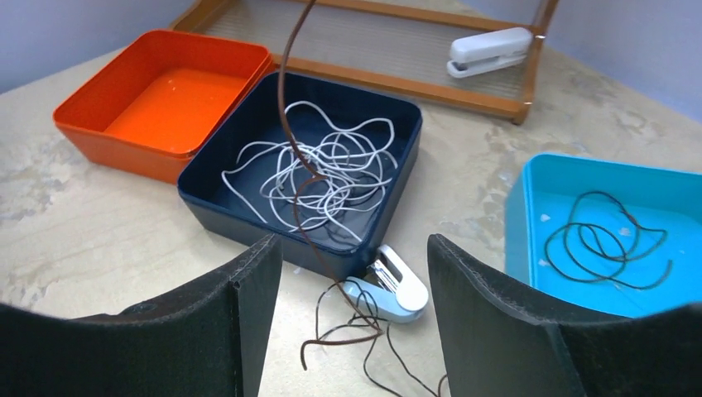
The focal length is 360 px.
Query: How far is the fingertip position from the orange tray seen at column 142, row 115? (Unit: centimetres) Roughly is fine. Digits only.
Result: 42
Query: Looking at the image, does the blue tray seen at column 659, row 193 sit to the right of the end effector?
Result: Yes.
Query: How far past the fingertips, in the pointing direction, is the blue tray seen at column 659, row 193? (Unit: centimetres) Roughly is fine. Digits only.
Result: 13
